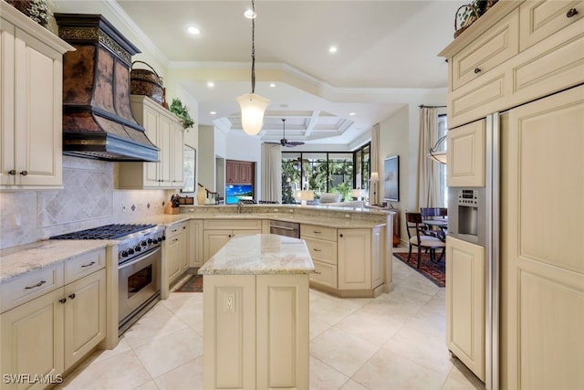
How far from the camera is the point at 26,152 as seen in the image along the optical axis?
1628 mm

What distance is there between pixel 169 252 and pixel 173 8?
9.99 ft

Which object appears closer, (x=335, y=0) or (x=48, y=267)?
(x=48, y=267)

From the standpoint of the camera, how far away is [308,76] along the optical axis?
4.75 metres

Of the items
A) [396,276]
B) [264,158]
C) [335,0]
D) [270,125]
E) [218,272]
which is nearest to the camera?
[218,272]

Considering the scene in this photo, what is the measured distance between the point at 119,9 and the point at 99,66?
131cm

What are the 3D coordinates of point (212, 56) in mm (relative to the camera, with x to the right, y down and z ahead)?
(-1325, -2302, 4047)

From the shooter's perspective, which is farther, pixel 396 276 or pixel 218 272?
pixel 396 276

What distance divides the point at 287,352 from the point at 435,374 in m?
1.26

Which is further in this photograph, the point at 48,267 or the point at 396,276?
the point at 396,276

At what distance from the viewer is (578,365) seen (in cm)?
116

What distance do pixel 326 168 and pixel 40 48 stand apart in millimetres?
9891

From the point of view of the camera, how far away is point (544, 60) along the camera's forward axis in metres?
1.29

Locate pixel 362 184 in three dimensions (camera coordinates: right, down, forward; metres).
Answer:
(2.87, -0.41, 9.88)

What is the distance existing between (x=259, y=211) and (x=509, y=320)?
3.60 m

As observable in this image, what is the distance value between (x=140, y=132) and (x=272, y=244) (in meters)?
2.10

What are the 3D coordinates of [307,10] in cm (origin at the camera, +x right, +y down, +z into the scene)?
(19, -224, 296)

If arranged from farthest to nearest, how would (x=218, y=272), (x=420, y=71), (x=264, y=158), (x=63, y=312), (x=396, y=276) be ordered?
(x=264, y=158), (x=420, y=71), (x=396, y=276), (x=63, y=312), (x=218, y=272)

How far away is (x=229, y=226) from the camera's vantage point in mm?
4004

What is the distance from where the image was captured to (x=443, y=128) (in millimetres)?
5641

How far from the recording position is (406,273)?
405 centimetres

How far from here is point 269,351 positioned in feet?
4.79

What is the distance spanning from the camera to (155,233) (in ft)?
9.23
